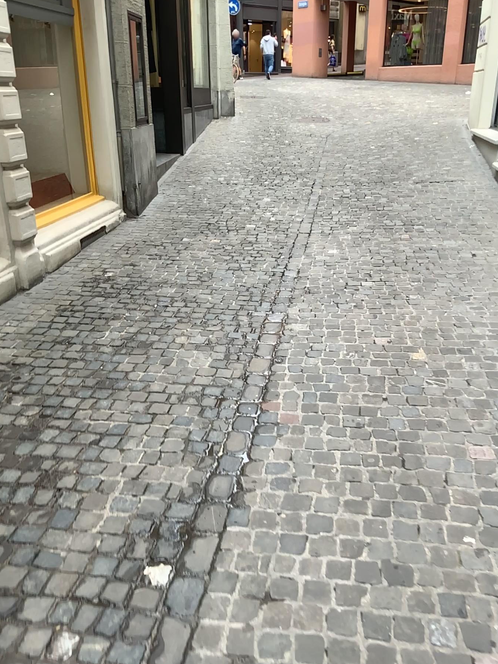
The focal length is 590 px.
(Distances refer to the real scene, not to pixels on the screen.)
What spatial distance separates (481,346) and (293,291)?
1.48 meters

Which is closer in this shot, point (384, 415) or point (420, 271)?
point (384, 415)

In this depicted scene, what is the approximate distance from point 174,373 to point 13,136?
2313 mm

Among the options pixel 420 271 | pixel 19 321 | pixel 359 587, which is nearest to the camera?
pixel 359 587

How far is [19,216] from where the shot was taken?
175 inches

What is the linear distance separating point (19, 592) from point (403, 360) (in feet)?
7.64

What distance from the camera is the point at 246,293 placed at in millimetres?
4462

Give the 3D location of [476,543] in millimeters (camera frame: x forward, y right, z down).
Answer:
(2068, 794, 738)

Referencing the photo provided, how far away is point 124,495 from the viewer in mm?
2362

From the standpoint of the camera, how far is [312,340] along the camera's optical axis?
3701 millimetres

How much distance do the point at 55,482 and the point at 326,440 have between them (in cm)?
119

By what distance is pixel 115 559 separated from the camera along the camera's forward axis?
205 cm

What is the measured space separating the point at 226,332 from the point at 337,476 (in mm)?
1598

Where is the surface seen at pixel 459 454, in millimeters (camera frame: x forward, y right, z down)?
(2553, 910, 529)

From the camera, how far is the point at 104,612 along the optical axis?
1.84 m

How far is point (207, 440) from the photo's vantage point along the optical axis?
272cm

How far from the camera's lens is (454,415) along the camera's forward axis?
285cm

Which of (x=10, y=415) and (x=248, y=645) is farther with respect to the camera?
(x=10, y=415)

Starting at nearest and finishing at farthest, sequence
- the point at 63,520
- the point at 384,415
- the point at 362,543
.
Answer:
the point at 362,543 → the point at 63,520 → the point at 384,415

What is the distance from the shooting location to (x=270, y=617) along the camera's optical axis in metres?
1.82

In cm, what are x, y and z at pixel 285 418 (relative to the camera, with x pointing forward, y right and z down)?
(288, 18, 42)

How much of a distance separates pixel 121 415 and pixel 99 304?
4.98 feet

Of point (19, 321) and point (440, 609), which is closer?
point (440, 609)
